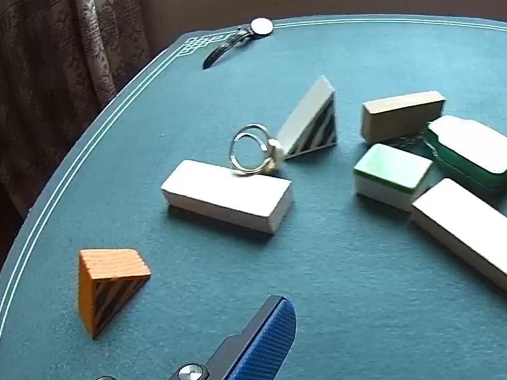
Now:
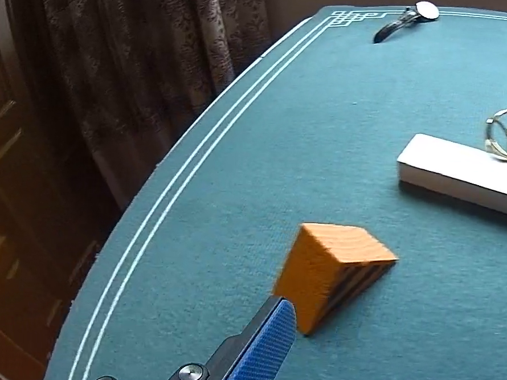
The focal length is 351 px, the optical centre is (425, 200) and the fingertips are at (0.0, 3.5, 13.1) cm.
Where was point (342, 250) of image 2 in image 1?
[101, 269]
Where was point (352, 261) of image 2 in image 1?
[102, 277]
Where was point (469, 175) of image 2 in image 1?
[205, 194]
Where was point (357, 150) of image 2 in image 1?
[150, 180]
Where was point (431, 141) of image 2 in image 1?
[191, 165]
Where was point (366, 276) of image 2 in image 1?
[122, 289]
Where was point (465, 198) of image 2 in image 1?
[211, 215]
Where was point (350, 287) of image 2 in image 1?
[110, 299]
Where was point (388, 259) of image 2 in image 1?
[142, 274]
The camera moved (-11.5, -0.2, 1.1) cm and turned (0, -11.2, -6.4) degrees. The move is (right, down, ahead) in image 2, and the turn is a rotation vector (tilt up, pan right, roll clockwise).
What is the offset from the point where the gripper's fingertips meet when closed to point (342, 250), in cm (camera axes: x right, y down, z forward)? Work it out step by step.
In image 1: (101, 269)
Lens distortion: too large to triangulate
Depth ≈ 14.4 cm
Right of the camera = (x - centre x) × depth / focal length = (342 - 425) × 14.4 / 351 = -3.4 cm
Down from the camera = (y - centre y) × depth / focal length = (250 - 200) × 14.4 / 351 = 2.1 cm
From the fingertips = (right, down, depth) - fingertips = (-3.4, 2.1, 14.4) - (0.0, 3.5, 13.1) = (-3.4, -1.4, 1.3) cm
Would the fingertips close on that exact spot? no
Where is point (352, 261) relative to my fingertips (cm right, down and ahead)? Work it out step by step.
In image 1: (102, 277)
Lens distortion: too large to triangulate
Depth ≈ 13.9 cm
Right of the camera = (x - centre x) × depth / focal length = (352 - 425) × 13.9 / 351 = -2.9 cm
Down from the camera = (y - centre y) × depth / focal length = (261 - 200) × 13.9 / 351 = 2.4 cm
From the fingertips = (right, down, depth) - fingertips = (-2.9, 2.4, 13.9) - (0.0, 3.5, 13.1) = (-2.9, -1.1, 0.8) cm
Would the fingertips close on that exact spot? maybe
